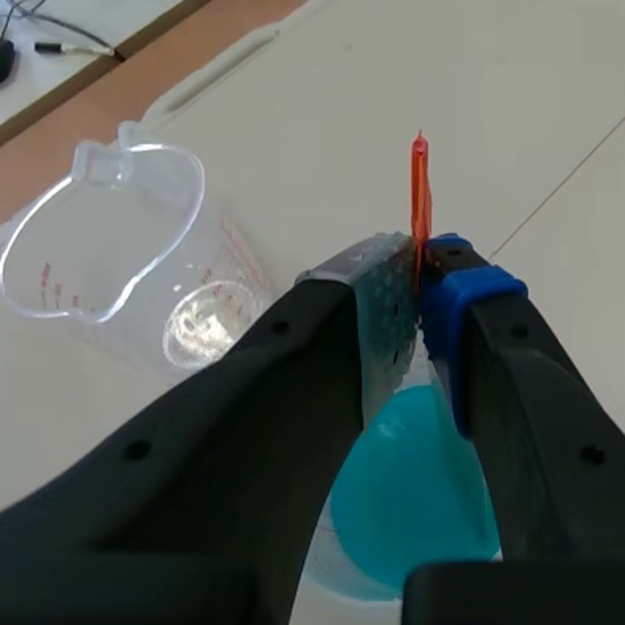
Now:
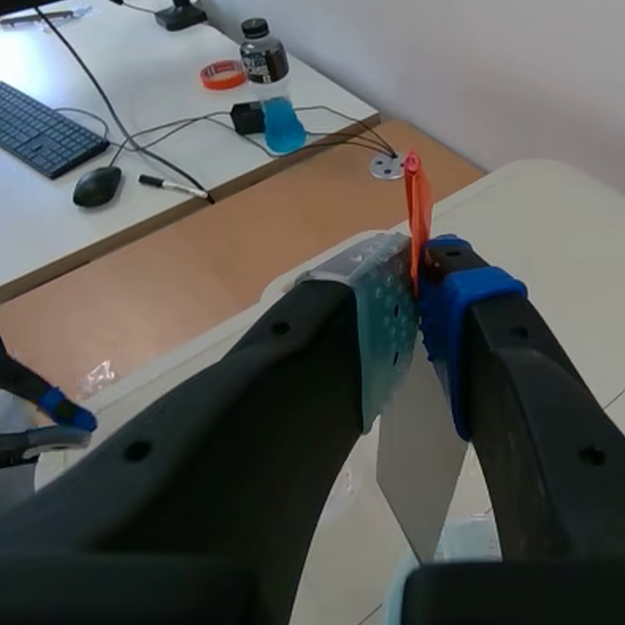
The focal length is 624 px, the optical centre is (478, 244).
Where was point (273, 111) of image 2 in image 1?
out of view
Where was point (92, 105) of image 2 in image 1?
out of view
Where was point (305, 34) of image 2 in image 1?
out of view
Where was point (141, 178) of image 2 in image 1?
[37, 46]
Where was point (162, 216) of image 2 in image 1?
[69, 84]
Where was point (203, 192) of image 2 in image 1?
[109, 49]
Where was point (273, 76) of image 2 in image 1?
out of view
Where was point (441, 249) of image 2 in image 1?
on the gripper
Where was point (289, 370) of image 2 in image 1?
on the gripper
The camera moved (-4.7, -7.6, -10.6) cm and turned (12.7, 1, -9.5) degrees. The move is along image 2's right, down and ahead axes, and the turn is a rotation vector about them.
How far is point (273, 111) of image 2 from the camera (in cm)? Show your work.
Same point in image 1: out of view, so can't triangulate
Depth by eye ≈ 105.7 cm
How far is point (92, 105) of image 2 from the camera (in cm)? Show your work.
Same point in image 1: out of view, so can't triangulate
Depth by eye ≈ 120.9 cm
